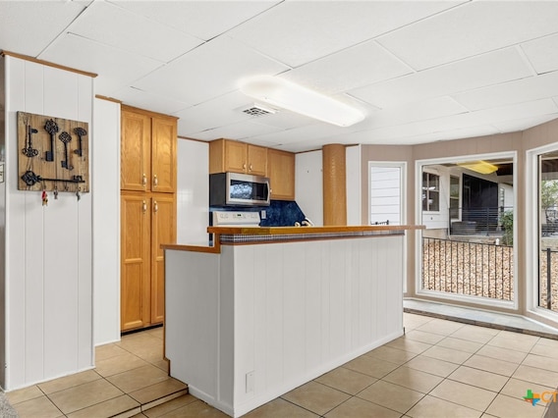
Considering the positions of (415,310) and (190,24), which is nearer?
(190,24)

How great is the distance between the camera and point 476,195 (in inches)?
201

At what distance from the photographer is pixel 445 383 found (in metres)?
2.78

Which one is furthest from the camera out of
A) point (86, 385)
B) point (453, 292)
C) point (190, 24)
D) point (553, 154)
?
point (453, 292)

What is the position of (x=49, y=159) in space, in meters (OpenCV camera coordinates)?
(-1.63, -0.35, 2.79)

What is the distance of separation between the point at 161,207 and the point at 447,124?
3280mm

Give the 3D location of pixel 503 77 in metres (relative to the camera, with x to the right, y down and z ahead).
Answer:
(1.70, -1.00, 2.84)

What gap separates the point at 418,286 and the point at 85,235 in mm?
4396

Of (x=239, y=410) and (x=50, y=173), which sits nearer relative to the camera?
(x=239, y=410)

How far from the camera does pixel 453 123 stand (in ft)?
13.8

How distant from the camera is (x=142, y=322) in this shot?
3.96 m

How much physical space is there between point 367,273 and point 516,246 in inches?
93.8

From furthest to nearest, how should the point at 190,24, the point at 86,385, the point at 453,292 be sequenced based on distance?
the point at 453,292 > the point at 86,385 > the point at 190,24

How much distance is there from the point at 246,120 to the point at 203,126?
0.59 m

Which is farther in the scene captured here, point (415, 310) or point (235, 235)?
point (415, 310)

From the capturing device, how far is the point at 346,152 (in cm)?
556

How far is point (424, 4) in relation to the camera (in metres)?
1.92

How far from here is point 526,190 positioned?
176 inches

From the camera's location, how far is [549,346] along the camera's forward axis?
140 inches

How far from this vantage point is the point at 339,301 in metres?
3.15

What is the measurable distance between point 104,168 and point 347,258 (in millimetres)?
2335

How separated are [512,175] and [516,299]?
1.54 metres

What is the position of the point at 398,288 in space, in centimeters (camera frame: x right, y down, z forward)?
(124, 83, 394)
